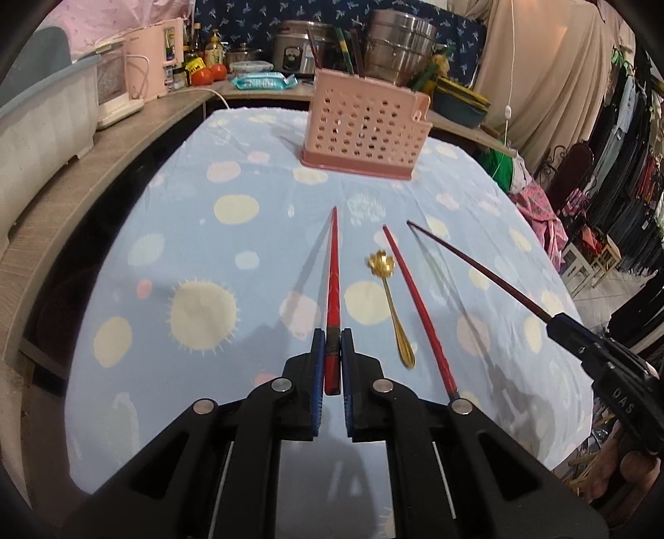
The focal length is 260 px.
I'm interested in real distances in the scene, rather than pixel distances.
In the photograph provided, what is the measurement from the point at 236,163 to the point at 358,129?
0.594 feet

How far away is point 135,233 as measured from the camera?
0.739 ft

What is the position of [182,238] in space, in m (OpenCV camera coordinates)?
(-0.157, -0.032, 0.234)

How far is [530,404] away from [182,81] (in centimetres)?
120.4

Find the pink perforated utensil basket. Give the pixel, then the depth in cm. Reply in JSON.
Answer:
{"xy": [365, 129], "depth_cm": 31.9}

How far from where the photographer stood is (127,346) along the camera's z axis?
155 mm

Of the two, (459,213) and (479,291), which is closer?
(479,291)

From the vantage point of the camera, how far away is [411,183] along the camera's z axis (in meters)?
0.383

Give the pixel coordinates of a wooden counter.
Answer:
[62, 190]

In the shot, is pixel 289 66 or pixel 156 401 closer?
pixel 156 401

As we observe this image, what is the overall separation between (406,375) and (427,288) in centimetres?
10.0

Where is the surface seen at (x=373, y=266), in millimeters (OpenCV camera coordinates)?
(40, -2, 251)

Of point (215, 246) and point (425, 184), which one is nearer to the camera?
point (215, 246)

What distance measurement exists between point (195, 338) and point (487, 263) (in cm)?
34.7

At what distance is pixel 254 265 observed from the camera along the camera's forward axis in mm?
231

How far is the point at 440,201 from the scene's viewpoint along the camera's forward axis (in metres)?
0.367

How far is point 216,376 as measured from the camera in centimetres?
16.2

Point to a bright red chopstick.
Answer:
[333, 273]

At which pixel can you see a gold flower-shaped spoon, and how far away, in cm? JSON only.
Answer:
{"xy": [391, 307], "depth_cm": 23.1}

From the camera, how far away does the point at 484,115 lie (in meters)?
0.722

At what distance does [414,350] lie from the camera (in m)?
0.205
